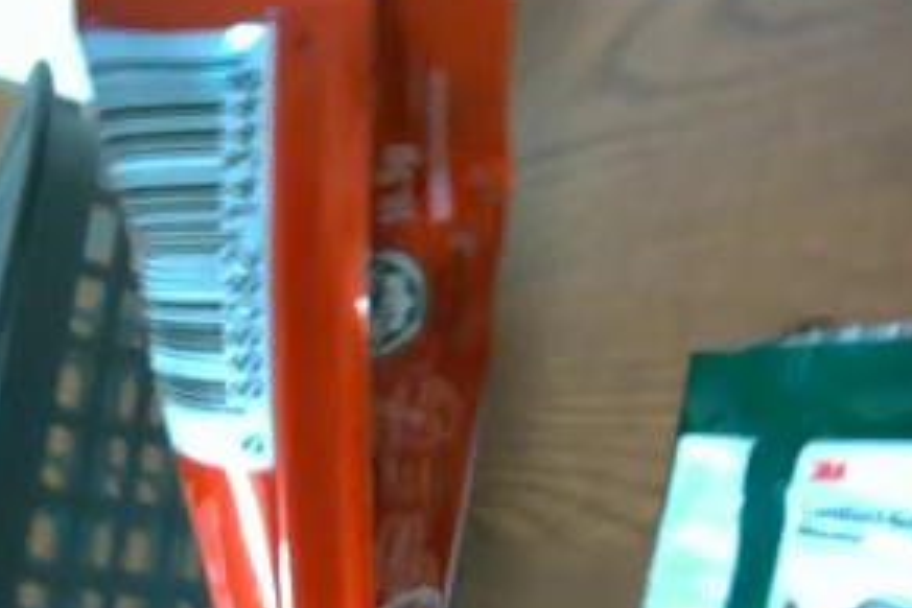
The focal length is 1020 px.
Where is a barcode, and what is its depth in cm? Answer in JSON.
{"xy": [183, 79], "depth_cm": 7.5}
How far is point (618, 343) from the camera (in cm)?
48.9
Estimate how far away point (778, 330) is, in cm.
40.4
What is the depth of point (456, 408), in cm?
8.2
